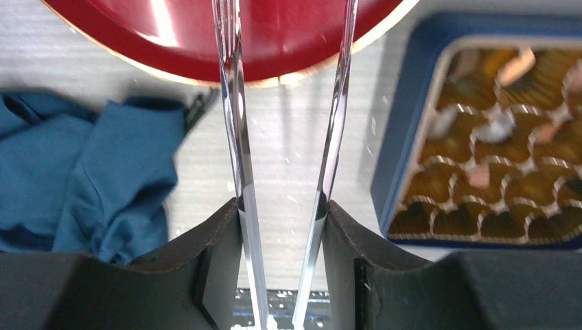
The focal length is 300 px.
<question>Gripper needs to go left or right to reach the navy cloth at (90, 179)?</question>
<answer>Left.</answer>
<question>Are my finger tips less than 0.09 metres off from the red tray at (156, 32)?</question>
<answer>No.</answer>
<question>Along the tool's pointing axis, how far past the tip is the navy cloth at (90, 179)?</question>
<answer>0.084 metres.</answer>
